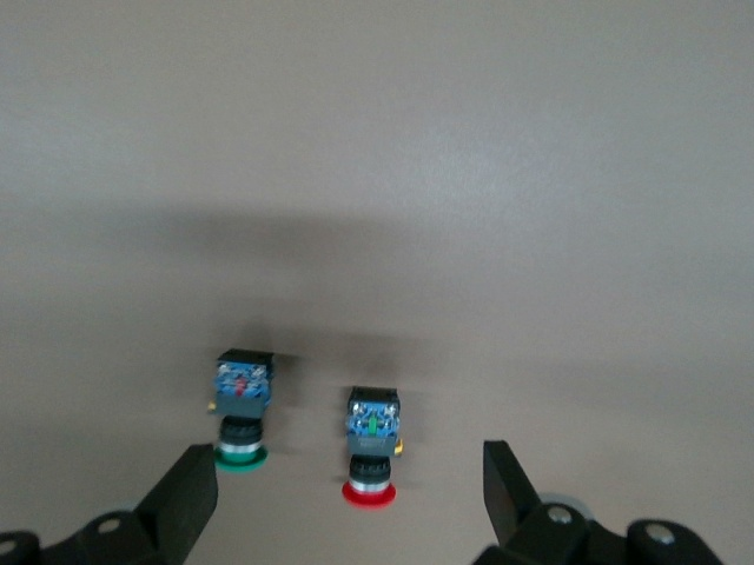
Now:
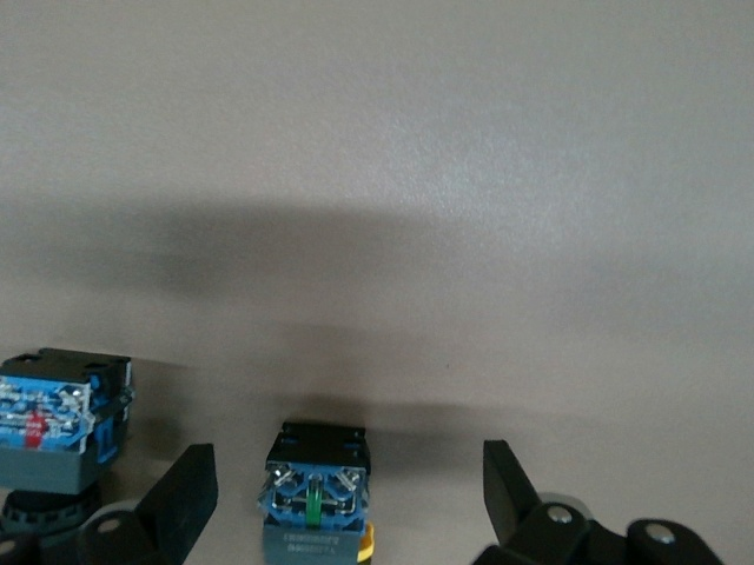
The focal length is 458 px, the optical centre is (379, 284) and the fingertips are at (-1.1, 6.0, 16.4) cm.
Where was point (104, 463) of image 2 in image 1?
[266, 405]
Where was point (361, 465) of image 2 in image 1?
[395, 403]
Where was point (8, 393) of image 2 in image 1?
[229, 370]
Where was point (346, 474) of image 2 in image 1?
[389, 408]
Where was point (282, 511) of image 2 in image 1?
[357, 427]
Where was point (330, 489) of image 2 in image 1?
[380, 415]
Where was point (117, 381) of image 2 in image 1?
[269, 365]
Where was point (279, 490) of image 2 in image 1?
[356, 416]
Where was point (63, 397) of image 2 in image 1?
[253, 371]
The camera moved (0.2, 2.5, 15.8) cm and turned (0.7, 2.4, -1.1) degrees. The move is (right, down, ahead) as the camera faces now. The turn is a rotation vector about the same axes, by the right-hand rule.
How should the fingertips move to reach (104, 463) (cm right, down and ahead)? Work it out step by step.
Same point in image 1: (266, 405)
Lens distortion: small
Corrected for the turn = (266, 405) rotated by (-0.7, -2.4, 1.1) degrees = (243, 410)
Disparity in x = 243 − 104 = 139 px
Pixels from centre = 243 − 379 = -136 px
Depth = (focal length × move right − pixels from centre × move ahead) ÷ disparity = (458 × 0.2 − (-136) × 15.8) ÷ 139 = (91.6 − (-2148.8)) ÷ 139 = 2240.4 ÷ 139 = 16.1 cm
Right of the camera ≈ -9.8 cm
Down from the camera ≈ 6.4 cm
From the fingertips = (right, down, depth) − fingertips = (-9.8, 6.4, 16.1) − (-1.1, 6.0, 16.4) = (-8.7, 0.4, -0.3) cm
Between the fingers? no
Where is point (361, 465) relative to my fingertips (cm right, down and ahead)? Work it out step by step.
Same point in image 1: (395, 403)
Lens distortion: small
Corrected for the turn = (395, 403) rotated by (-0.7, -2.4, 1.1) degrees = (373, 409)
Disparity in y = 409 − 465 = -56 px
Pixels from centre = 409 − 284 = 125 px
Depth = (focal length × move down − pixels from centre × move ahead) ÷ disparity = (458 × 2.5 − 125 × 15.8) ÷ (-56) = (1145 − 1975) ÷ (-56) = -830 ÷ (-56) = 14.8 cm
Right of the camera = (x − centre x) × depth ÷ focal length = (361 − 379) × 14.8 ÷ 458 = -0.6 cm
Down from the camera = (y − centre y) × depth ÷ focal length = (465 − 284) × 14.8 ÷ 458 = 5.8 cm
From the fingertips = (right, down, depth) − fingertips = (-0.6, 5.8, 14.8) − (-1.1, 6.0, 16.4) = (0.5, -0.2, -1.6) cm
Between the fingers? yes
